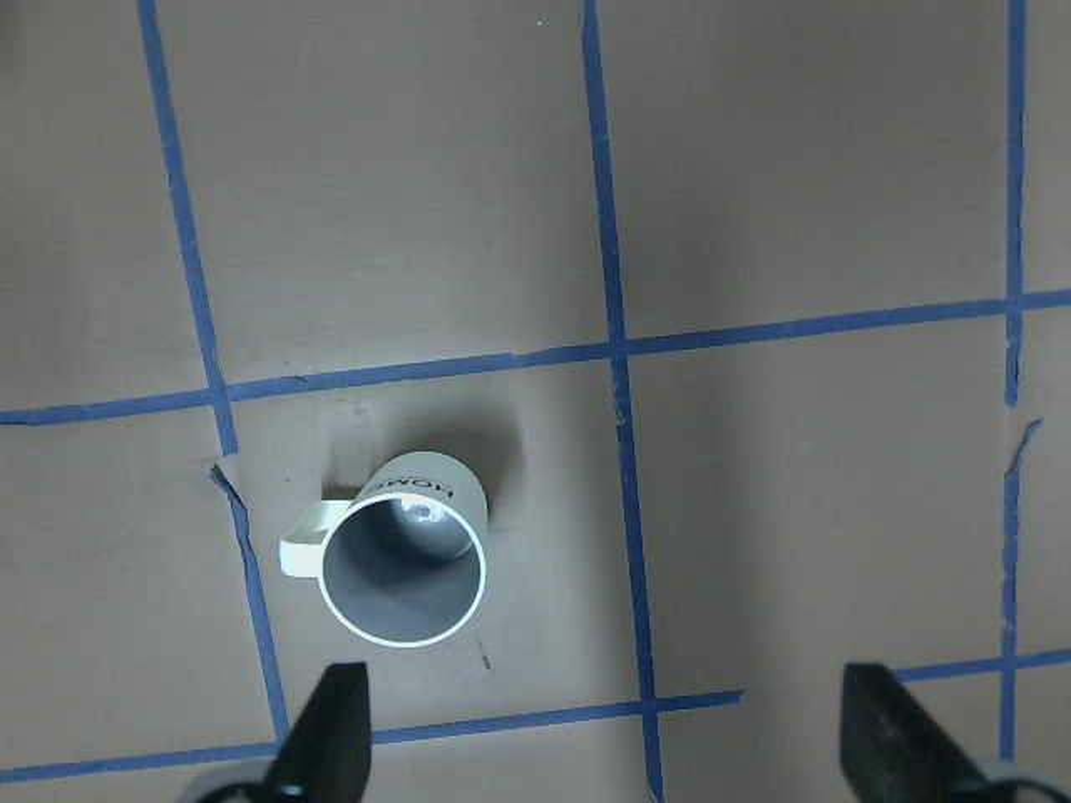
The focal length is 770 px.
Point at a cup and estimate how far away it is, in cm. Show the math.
Pixel: (395, 561)
Endpoints: (338, 620), (469, 472)
Span in the image = sqrt((469 - 338)^2 + (620 - 472)^2) = 198 px
Actual span ≈ 11.3 cm
Depth = focal length * actual span / span in the image = 770 * 11.3 / 198 = 43.9 cm
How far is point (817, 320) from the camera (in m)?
0.466
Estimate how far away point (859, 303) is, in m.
0.465
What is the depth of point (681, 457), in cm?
48.0
